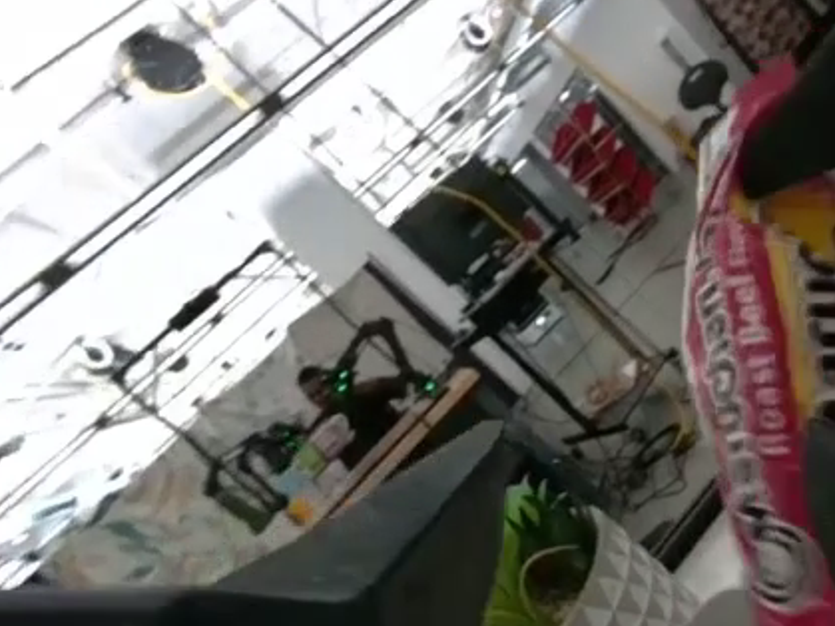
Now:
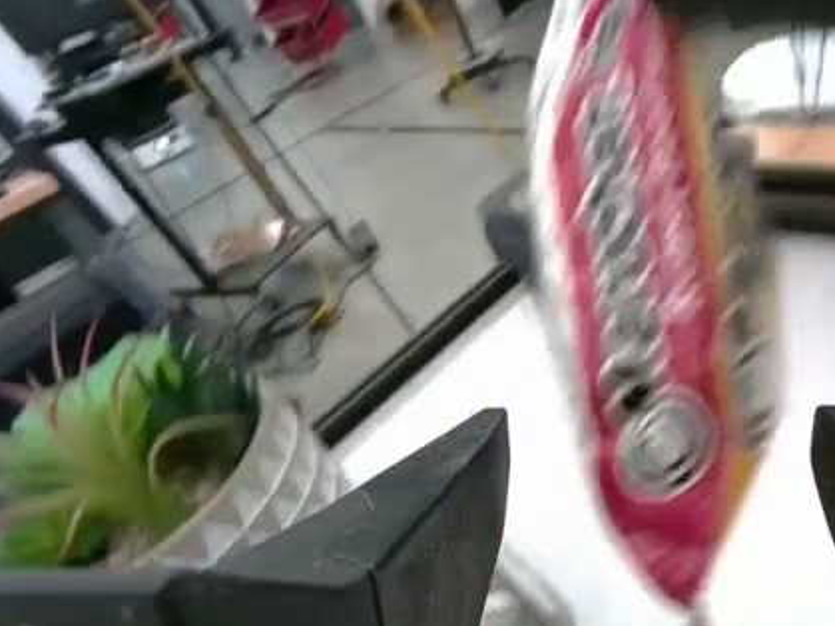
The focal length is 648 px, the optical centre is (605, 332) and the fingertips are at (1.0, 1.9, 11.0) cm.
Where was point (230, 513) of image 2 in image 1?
out of view
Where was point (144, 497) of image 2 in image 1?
[523, 617]
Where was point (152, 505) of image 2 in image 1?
[529, 624]
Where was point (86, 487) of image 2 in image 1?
[484, 610]
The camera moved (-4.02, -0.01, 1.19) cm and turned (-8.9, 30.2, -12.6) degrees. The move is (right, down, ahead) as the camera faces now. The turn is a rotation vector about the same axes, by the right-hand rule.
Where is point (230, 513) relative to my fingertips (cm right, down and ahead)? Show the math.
Same point in image 1: out of view, so can't triangulate
Estimated depth: about 26.1 cm
Right of the camera: about -15.3 cm
Down from the camera: about 7.4 cm
From the fingertips = (right, down, depth) - fingertips = (-15.3, 7.4, 26.1) - (1.0, 1.9, 11.0) = (-16.3, 5.5, 15.1) cm
Is that point where the fingertips would close? no
